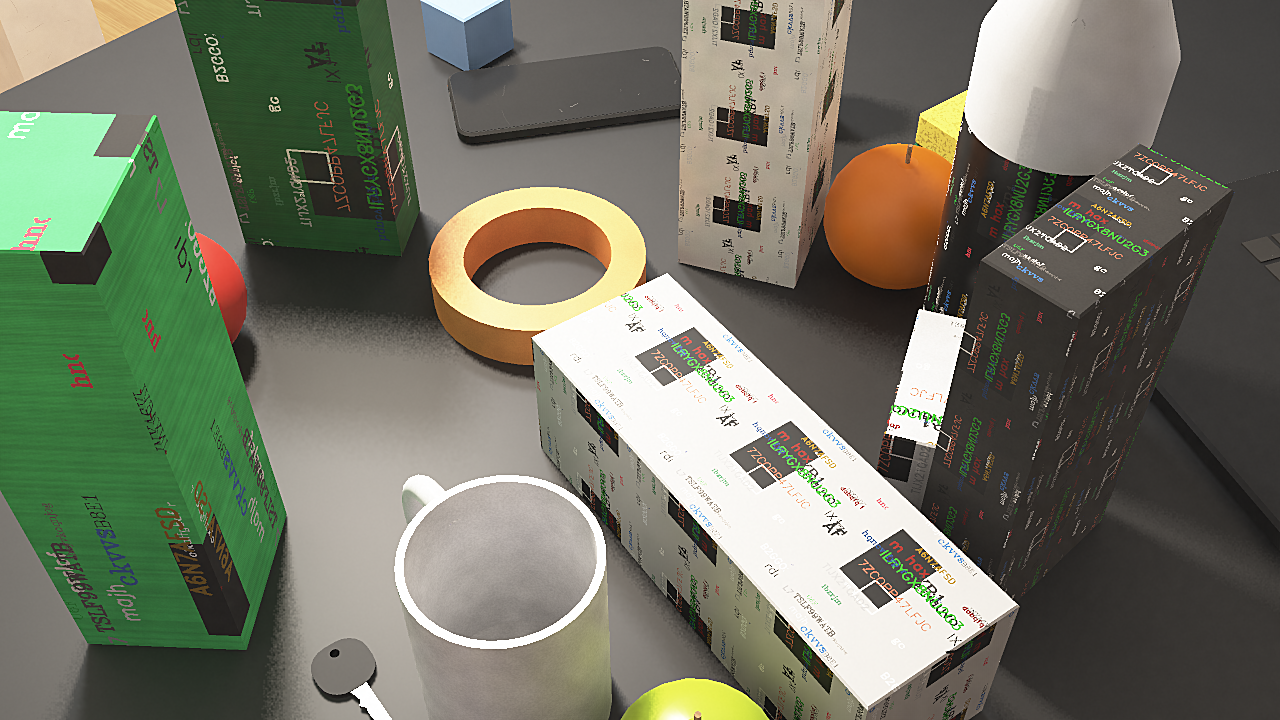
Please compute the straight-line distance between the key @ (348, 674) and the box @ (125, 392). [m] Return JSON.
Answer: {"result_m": 0.161}
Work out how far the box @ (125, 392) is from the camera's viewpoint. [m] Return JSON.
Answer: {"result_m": 0.423}
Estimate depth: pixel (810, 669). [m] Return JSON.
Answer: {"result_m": 0.458}
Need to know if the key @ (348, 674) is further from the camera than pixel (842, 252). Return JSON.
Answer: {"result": false}
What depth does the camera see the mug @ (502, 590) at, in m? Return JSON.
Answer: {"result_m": 0.522}
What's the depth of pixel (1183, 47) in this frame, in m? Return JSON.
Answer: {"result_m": 0.842}
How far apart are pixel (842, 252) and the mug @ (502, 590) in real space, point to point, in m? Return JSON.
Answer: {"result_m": 0.255}
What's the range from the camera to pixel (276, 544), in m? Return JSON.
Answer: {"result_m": 0.569}
